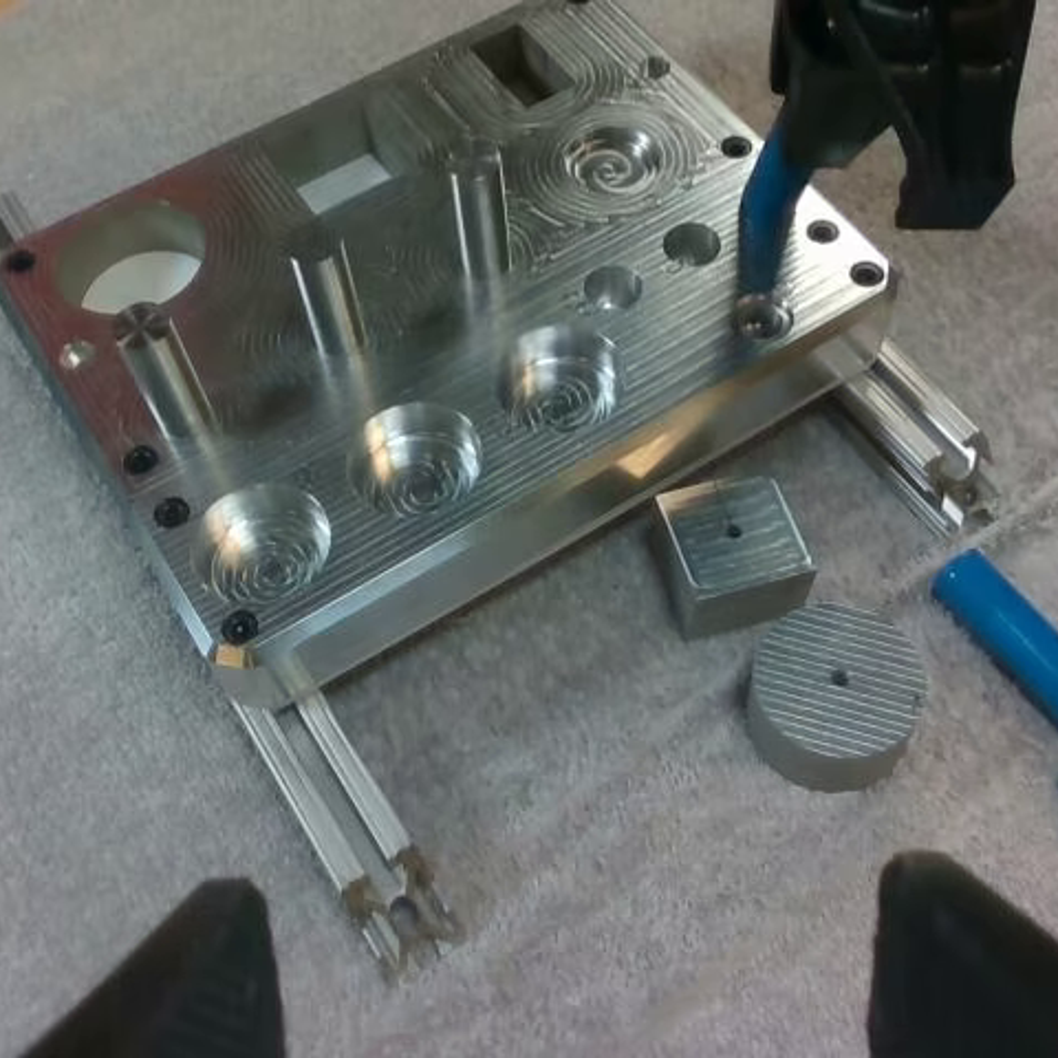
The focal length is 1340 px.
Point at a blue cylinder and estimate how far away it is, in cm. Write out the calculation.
Position in the image: (1052, 673)
Endpoints: (1002, 669), (1048, 623)
Apparent size = √((1048 − 1002)² + (669 − 623)²) = 65 px
Real size ≈ 1.9 cm
Depth = focal length × real size / apparent size = 1340 × 1.9 / 65 = 39.2 cm
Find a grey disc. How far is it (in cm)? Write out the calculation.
Position in the image: (836, 693)
Endpoints: (811, 787), (856, 610)
Apparent size = √((856 − 811)² + (787 − 610)²) = 183 px
Real size ≈ 5.4 cm
Depth = focal length × real size / apparent size = 1340 × 5.4 / 183 = 39.5 cm
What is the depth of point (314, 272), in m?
0.387
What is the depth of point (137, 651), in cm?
43.7
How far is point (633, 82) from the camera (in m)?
0.472
